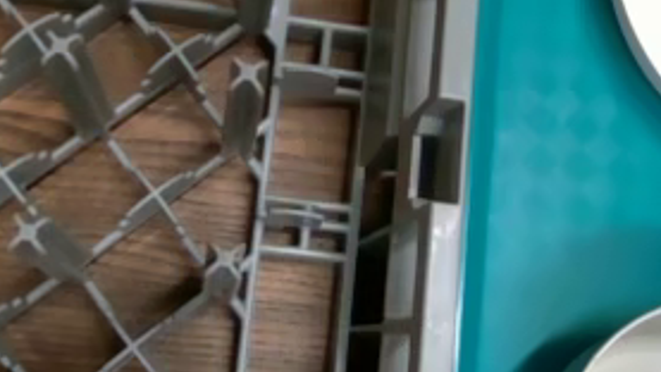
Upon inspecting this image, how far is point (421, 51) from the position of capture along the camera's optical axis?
0.804ft

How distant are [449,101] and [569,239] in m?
0.127

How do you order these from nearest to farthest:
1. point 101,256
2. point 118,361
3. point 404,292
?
point 404,292 → point 118,361 → point 101,256

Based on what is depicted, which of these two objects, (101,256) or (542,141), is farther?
(542,141)

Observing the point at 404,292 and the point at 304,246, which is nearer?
the point at 404,292

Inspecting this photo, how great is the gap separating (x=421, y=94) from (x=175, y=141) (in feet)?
0.350

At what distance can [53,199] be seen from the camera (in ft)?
0.939

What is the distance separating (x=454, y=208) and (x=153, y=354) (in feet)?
0.430

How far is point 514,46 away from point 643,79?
5.8 centimetres

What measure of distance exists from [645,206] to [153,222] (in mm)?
200

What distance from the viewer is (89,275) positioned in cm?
27.0

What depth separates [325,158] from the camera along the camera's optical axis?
1.005 ft

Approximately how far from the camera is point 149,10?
0.299 m

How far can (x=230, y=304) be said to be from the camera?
28.1 cm

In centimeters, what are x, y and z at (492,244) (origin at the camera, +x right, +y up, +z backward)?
(6.4, -2.4, -31.3)

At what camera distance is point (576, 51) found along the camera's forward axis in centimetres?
33.7

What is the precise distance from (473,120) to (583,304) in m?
0.086

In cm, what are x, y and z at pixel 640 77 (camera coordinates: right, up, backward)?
(13.2, 4.6, -33.9)

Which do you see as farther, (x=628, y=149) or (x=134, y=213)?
(x=628, y=149)

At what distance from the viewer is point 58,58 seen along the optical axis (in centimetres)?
20.9

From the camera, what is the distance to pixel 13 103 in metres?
0.292

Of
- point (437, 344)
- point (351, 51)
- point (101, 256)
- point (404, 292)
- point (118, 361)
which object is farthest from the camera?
point (351, 51)

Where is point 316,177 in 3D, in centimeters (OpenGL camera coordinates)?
(-0.6, 0.3, -30.4)
